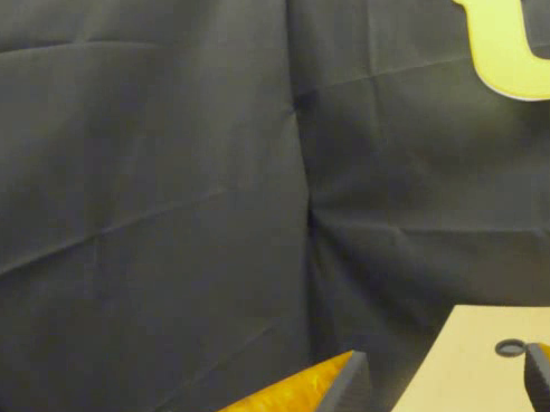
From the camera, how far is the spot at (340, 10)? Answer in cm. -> 90.3 cm.
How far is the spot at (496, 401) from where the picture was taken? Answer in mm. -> 404 mm.
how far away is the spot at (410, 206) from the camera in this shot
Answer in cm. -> 83.1 cm.
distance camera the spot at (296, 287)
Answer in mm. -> 1064 mm.
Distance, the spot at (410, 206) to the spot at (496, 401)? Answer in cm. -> 56.1 cm.
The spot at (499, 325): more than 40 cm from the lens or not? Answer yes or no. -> Yes.
